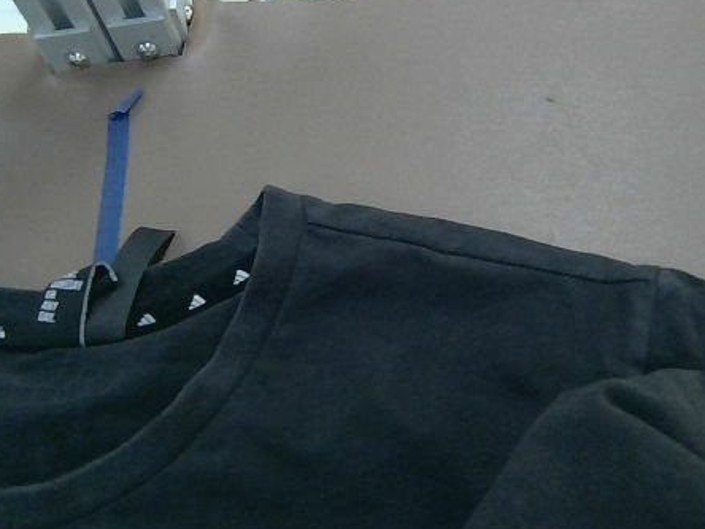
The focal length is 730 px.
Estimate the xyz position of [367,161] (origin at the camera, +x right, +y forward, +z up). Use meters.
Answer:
(0.006, 0.302, 0.042)

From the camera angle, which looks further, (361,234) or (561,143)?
(561,143)

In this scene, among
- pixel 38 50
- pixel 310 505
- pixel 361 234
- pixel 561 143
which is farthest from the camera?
pixel 38 50

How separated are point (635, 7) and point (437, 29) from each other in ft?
0.28

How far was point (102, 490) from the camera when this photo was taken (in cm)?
23.9

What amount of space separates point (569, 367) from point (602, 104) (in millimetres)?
119

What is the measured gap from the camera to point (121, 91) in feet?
1.09

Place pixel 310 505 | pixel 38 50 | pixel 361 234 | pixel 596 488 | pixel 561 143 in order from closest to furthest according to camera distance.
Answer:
pixel 596 488
pixel 310 505
pixel 361 234
pixel 561 143
pixel 38 50

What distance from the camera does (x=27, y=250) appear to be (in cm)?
29.8

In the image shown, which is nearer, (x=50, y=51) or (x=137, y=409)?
(x=137, y=409)

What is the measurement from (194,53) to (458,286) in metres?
0.17

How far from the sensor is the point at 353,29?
1.104ft

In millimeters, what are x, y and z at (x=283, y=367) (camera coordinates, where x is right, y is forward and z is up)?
(-24, 255, -36)

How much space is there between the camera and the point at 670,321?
24.5 cm

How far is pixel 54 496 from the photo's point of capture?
239 mm

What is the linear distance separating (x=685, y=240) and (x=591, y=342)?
5.8 cm

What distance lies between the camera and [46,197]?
310 mm

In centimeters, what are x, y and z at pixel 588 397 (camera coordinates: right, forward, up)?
(6.8, 21.3, -3.9)

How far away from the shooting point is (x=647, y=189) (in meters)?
0.28

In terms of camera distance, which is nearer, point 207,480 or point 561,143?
point 207,480

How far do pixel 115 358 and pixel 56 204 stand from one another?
86mm

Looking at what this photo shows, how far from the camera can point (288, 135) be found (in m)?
0.31
